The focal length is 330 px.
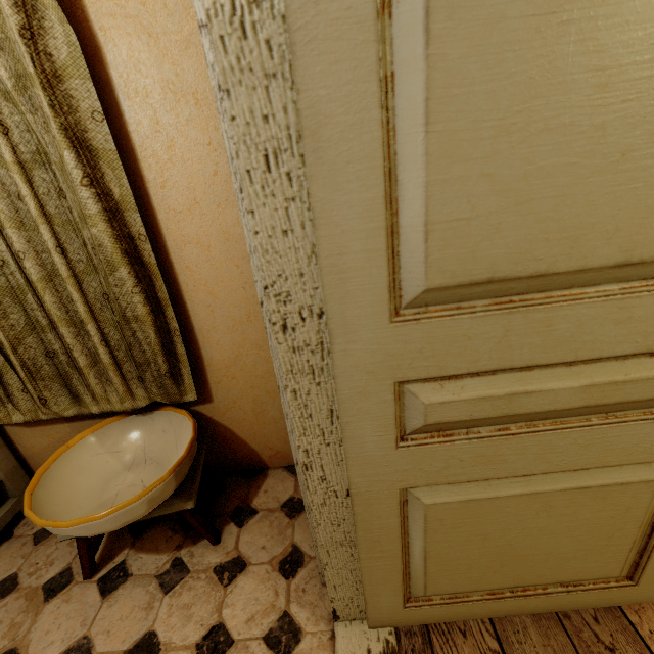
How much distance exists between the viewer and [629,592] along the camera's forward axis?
1179 millimetres

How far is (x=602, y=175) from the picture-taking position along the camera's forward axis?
23.9 inches

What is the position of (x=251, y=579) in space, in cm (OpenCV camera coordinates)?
(-34, 114, 147)

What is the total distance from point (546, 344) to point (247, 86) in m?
0.81

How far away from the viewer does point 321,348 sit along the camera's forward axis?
0.78 metres

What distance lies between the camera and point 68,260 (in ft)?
4.56

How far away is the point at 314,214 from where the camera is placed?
622mm

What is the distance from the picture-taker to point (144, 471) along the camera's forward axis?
65.5 inches

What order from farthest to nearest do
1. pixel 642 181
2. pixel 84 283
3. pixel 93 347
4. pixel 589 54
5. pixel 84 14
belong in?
pixel 93 347 > pixel 84 283 > pixel 84 14 > pixel 642 181 > pixel 589 54

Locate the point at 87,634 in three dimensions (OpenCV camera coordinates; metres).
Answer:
(-1.00, 1.28, 1.36)

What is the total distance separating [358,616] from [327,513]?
0.60 meters

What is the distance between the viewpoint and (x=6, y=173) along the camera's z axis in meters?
1.27

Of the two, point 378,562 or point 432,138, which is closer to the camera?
point 432,138

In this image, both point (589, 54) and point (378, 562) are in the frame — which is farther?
point (378, 562)

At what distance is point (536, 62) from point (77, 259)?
5.48 feet

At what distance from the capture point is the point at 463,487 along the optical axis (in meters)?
0.96

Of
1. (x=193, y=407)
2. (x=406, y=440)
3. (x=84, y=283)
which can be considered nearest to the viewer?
(x=406, y=440)

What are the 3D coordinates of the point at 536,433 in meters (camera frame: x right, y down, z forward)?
(0.55, 0.28, 0.86)

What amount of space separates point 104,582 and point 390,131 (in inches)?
85.2

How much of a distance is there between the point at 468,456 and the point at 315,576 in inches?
41.1

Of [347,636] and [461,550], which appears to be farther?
[347,636]

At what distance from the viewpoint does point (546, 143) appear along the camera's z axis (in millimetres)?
583

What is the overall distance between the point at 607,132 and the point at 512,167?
0.17 meters
